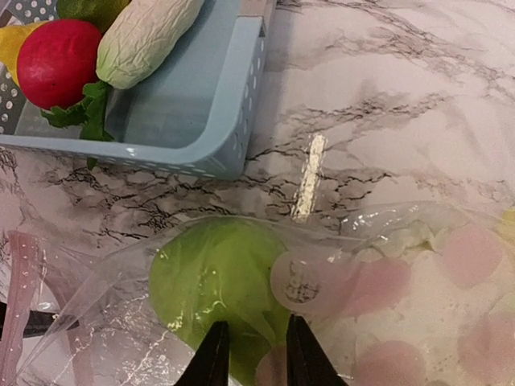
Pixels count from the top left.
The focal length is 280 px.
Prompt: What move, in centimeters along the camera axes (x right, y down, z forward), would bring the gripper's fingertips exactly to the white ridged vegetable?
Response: (-7.4, -15.6, 6.2)

